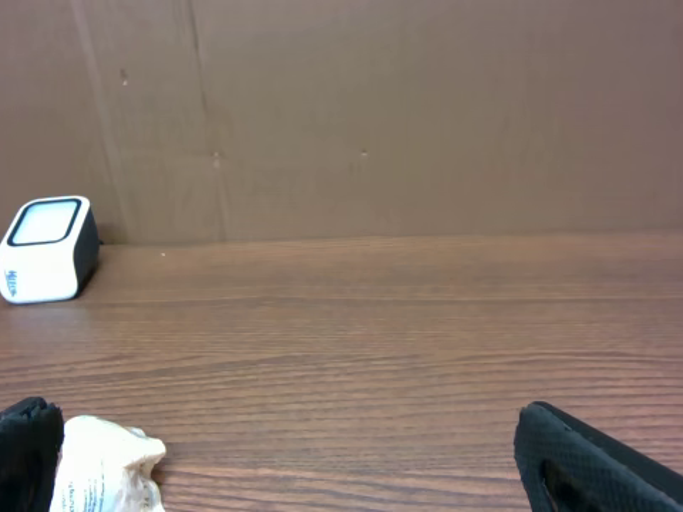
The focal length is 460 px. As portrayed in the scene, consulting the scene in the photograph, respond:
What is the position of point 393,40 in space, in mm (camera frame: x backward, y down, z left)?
(-530, -245, -58)

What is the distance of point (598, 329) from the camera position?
428 mm

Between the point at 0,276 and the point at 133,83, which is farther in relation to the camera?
the point at 133,83

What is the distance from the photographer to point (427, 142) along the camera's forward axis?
580 millimetres

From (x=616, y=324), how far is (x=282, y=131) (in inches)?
16.14

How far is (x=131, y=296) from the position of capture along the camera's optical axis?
0.505 metres

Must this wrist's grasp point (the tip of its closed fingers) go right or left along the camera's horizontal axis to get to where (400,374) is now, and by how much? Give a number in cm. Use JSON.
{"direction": "right", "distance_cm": 5.6}

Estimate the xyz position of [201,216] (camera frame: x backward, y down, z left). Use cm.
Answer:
(-62.2, -5.4, 19.4)

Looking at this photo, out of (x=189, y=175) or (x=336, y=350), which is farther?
(x=189, y=175)

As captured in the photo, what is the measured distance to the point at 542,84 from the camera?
0.552 m

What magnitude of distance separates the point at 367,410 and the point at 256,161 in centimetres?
36.4

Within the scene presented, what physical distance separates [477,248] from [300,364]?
298 mm

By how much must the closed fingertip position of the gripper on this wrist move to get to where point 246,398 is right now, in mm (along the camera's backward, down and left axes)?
(-263, 78, 65)

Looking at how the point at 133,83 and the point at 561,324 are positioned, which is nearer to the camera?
the point at 561,324

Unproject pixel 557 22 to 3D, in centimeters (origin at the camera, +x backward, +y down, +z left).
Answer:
(-52.5, -25.6, -23.4)

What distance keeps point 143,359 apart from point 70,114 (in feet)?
1.186

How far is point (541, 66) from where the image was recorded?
54.4cm

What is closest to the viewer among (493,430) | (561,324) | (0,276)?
(493,430)

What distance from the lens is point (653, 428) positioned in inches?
12.86

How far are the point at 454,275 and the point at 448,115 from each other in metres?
0.194

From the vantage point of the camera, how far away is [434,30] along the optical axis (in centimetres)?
52.6

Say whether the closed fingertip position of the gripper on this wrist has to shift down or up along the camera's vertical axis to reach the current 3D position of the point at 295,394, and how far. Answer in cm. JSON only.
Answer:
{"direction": "down", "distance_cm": 7.4}

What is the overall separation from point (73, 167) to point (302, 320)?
40.0 centimetres

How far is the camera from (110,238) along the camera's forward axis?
638 mm

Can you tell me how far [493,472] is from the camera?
0.297 metres

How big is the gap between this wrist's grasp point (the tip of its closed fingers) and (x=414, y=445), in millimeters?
247

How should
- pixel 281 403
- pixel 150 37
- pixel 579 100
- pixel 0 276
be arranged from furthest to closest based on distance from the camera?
pixel 579 100, pixel 150 37, pixel 0 276, pixel 281 403
